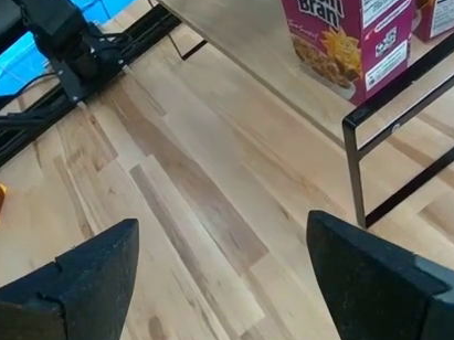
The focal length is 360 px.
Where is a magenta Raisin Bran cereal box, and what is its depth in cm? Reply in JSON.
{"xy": [347, 2], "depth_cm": 19.5}
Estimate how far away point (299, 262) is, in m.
0.374
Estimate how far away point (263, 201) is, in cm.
42.7
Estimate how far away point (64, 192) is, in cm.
57.5
